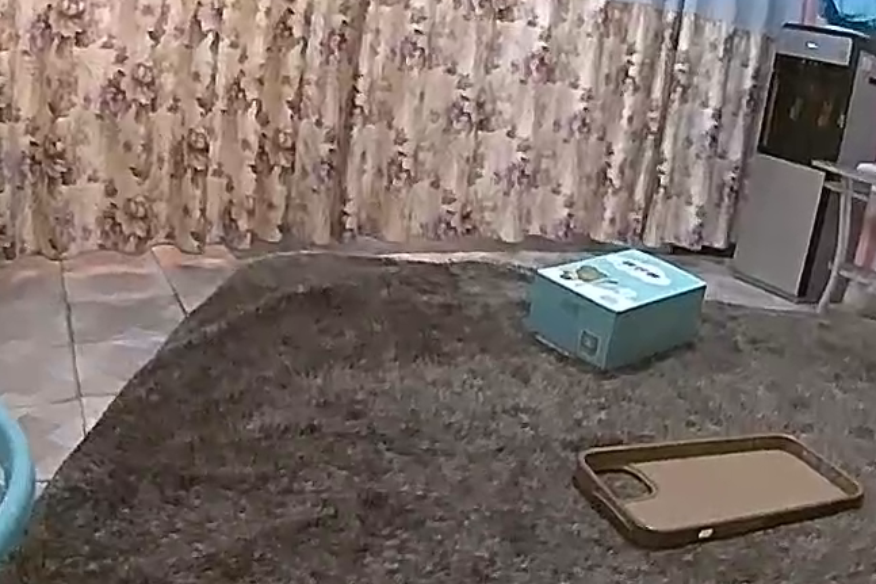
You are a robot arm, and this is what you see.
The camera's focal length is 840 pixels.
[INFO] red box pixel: red box not found
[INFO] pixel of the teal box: (615, 308)
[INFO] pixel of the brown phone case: (720, 488)
